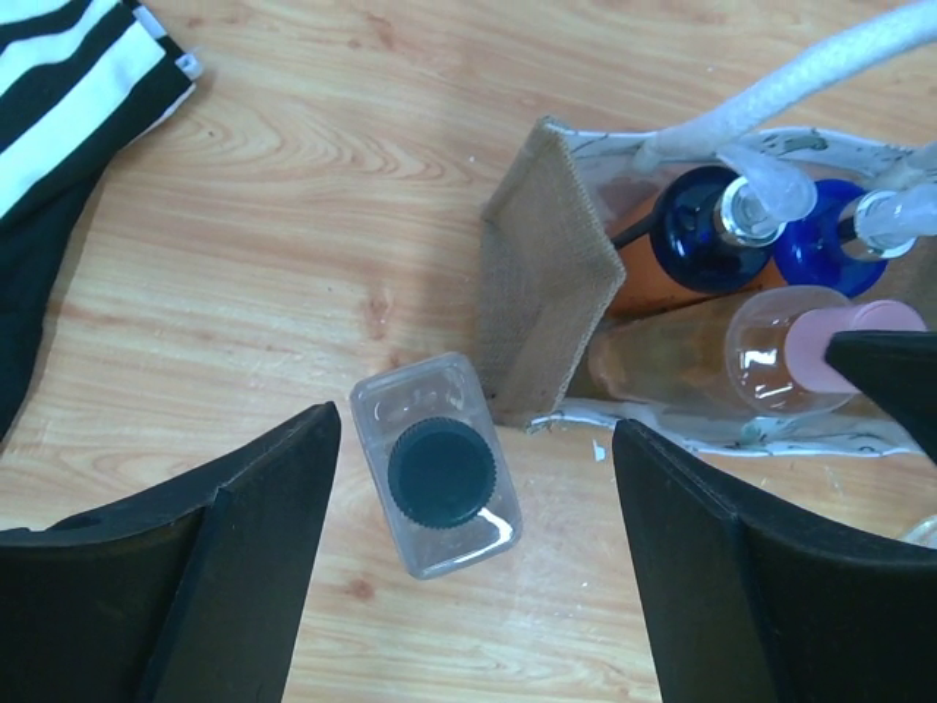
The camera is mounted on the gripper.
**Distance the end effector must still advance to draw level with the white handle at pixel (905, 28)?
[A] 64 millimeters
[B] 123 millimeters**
[A]

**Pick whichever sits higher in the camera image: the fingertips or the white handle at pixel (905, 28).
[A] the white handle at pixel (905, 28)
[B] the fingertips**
[A]

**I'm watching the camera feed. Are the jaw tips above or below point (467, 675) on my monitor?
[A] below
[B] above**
[B]

